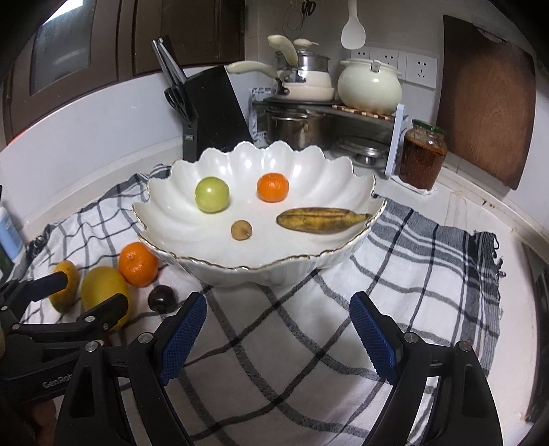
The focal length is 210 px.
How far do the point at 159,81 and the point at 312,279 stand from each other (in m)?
0.538

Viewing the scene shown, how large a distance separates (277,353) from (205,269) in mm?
86

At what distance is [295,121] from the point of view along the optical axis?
459 mm

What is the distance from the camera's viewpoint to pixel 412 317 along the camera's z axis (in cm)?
16.3

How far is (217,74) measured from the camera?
0.341m

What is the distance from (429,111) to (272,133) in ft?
1.416

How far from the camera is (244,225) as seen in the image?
0.238 metres

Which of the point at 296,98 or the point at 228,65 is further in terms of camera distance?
the point at 228,65

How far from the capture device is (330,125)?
48.7 cm

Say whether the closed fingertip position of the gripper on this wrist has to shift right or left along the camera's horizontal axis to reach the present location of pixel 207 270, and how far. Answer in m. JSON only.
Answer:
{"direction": "left", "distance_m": 0.048}

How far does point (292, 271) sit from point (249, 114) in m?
0.529

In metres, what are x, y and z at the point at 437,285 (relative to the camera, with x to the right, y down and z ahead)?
(0.184, 0.057, 0.188)

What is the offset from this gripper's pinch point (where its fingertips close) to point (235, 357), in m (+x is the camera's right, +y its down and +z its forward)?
(-0.035, 0.059, 0.016)

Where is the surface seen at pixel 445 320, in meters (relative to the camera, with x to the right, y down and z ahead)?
(0.173, 0.088, 0.155)

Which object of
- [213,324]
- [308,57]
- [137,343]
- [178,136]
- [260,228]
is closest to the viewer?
[137,343]

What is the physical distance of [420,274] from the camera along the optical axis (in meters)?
0.202

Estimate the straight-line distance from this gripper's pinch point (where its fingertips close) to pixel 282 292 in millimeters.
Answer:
69

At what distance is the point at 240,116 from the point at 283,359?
1.612 ft

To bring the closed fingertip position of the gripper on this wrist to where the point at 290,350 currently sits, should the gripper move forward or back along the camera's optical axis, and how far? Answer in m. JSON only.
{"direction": "forward", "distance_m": 0.022}

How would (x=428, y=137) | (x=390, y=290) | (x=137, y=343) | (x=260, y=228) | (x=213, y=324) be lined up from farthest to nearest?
(x=428, y=137) > (x=260, y=228) > (x=390, y=290) > (x=213, y=324) > (x=137, y=343)

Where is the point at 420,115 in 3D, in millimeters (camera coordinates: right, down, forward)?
(372, -315, 393)

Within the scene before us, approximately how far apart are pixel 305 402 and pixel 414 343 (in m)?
0.099

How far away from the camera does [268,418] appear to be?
0.107m

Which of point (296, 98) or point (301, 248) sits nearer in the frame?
point (301, 248)

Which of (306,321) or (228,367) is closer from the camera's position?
(228,367)

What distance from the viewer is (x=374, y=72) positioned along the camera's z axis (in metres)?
0.315

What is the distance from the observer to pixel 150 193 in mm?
225
